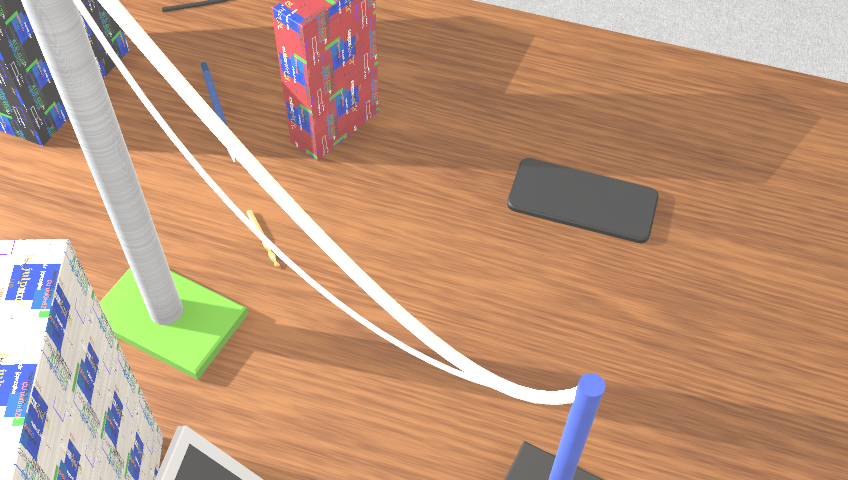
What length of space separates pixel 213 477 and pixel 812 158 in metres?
0.689

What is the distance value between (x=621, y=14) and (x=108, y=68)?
1460 millimetres

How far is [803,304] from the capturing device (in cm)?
88.4

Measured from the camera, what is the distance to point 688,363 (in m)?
0.846

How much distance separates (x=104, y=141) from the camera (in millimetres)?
653

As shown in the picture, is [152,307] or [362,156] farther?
[362,156]

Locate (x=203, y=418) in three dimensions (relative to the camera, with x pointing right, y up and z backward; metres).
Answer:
(-0.185, -0.150, -0.807)

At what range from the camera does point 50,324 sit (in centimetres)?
54.1

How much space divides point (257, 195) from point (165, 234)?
9.6 centimetres

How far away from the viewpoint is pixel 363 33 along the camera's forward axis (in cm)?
91.4

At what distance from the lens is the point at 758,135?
1007 millimetres

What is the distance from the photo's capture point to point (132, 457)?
70.3cm

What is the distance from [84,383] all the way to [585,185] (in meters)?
0.534

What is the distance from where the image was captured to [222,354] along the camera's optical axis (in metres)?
0.844

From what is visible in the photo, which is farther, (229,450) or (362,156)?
(362,156)

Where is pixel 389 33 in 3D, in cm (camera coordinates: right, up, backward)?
(-3.9, 23.5, -109.2)

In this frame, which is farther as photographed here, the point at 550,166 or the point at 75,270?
the point at 550,166
